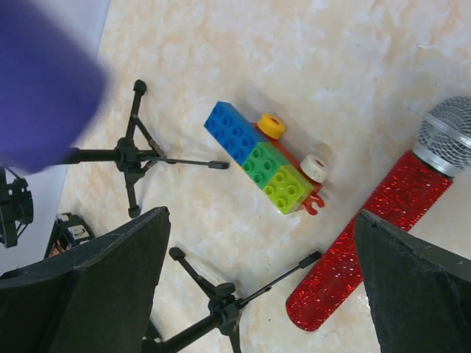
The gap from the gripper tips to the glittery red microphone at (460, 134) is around 14.6 centimeters.
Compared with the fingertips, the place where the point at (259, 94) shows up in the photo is higher.
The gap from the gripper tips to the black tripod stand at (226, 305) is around 22.8 centimeters.
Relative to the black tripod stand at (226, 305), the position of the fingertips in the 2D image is higher.
